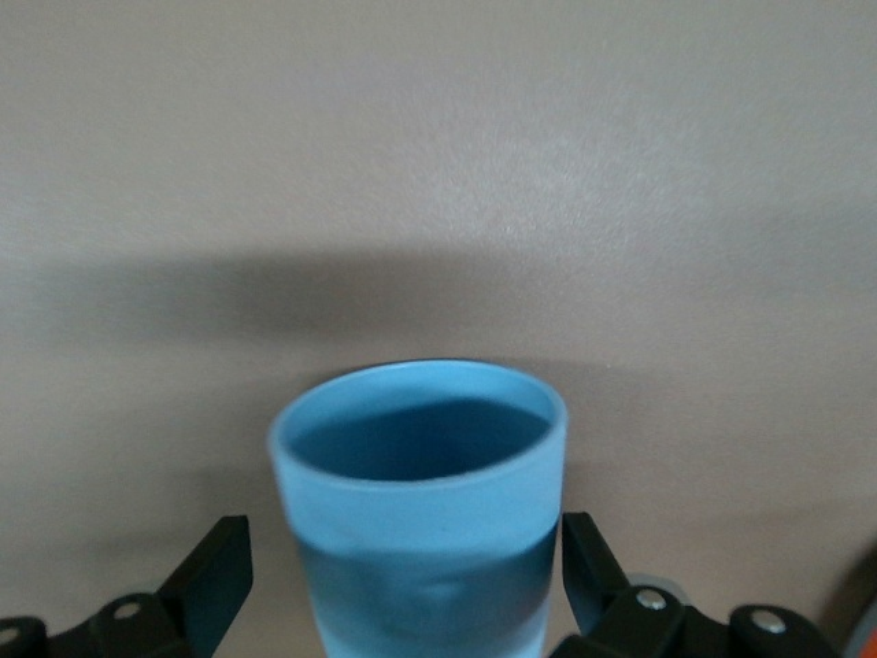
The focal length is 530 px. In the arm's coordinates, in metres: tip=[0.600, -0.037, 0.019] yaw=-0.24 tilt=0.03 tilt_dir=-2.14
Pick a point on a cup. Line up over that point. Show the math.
Cup: pixel (418, 469)
Going straight down, the gripper lands at: (407, 524)
Gap right in the image ≈ 0.003 m
Gap up in the image ≈ 0.012 m
Image right, in the arm's axes = (cos(yaw), sin(yaw)) = (cos(-0.24), sin(-0.24)) = (0.971, -0.238)
Image up, in the arm's axes = (-sin(yaw), cos(yaw)) = (0.238, 0.971)
Move = gap right × image right + gap up × image up = 0.003 × (0.971, -0.238) + 0.012 × (0.238, 0.971) = (0.006, 0.011) m
Target = tip + move = (0.600, -0.037) + (0.006, 0.011) = (0.606, -0.026) m
Length of the move = √(0.006² + 0.011²) = 0.013 m
Lined up already (within 0.02 m)? 0.013 < 0.02, so yes
